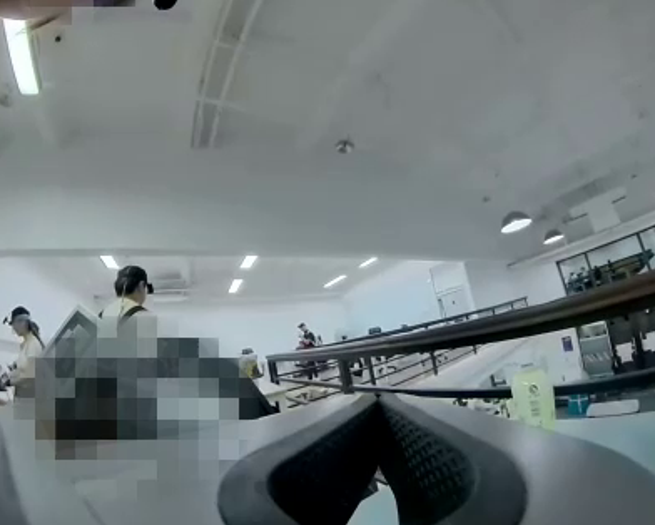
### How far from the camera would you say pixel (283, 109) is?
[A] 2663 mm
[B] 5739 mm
A

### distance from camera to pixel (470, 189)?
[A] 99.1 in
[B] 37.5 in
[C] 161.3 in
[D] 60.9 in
C

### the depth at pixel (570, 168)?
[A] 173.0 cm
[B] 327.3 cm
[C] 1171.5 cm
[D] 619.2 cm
B

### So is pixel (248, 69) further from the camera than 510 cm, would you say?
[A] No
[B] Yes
A

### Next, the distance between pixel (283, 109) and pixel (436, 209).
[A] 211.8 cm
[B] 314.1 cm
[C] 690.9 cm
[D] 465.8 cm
B

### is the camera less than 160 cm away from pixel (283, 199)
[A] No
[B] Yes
A

